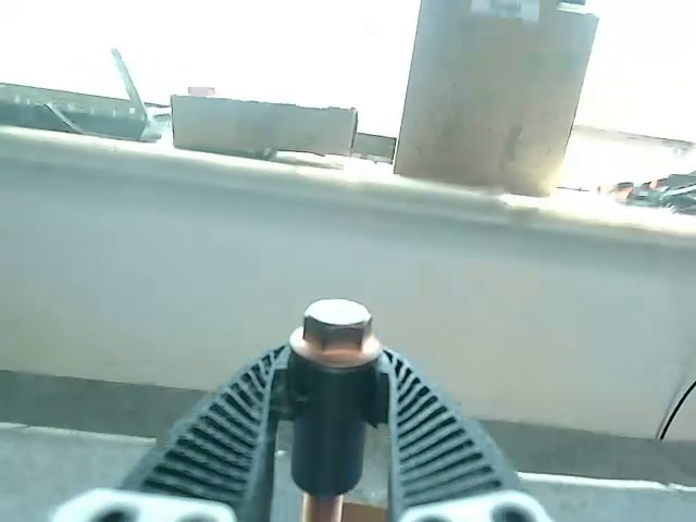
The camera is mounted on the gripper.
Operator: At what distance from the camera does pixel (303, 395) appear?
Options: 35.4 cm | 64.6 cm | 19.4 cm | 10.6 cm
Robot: 10.6 cm
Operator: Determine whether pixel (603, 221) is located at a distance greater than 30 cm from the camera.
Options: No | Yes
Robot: Yes
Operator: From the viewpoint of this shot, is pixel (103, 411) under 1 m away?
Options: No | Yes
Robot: Yes
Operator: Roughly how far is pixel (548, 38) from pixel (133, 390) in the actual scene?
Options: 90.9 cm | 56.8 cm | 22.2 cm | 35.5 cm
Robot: 56.8 cm
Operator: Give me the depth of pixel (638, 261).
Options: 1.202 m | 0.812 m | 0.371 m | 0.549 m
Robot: 0.549 m
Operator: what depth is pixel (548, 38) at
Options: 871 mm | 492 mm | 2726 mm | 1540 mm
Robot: 492 mm
